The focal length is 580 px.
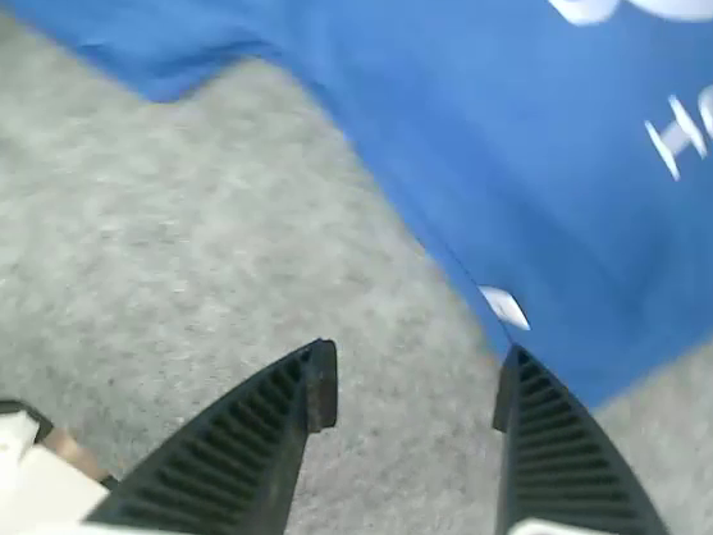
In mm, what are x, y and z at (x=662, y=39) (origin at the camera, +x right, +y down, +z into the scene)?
(112, -84, 208)

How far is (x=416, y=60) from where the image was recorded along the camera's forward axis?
207mm

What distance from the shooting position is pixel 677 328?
24.8 centimetres

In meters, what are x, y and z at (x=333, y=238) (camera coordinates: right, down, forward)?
(-0.009, -0.012, 0.234)

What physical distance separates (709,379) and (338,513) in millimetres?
188

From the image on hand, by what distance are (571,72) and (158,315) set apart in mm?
189

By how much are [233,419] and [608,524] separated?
0.204 ft

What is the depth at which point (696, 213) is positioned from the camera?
0.230m

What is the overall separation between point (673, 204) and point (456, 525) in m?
0.185

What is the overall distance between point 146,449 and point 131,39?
0.567 ft

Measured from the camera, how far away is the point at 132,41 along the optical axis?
20.4cm

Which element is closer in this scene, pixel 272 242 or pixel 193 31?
pixel 193 31

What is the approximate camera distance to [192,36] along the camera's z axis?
20.4 centimetres

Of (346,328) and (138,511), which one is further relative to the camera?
(346,328)

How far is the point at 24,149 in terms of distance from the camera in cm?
21.6

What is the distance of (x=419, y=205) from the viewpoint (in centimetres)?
22.7

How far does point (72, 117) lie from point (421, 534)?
24.7 centimetres

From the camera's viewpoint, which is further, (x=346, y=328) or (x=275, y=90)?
(x=346, y=328)

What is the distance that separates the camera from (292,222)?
0.231 metres

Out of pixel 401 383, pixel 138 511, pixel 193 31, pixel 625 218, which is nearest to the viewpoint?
pixel 138 511

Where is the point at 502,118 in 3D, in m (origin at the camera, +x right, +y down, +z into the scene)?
(0.055, -0.056, 0.214)

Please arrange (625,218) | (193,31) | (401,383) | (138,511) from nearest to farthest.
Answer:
(138,511), (193,31), (625,218), (401,383)

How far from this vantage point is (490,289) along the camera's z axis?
9.51 inches
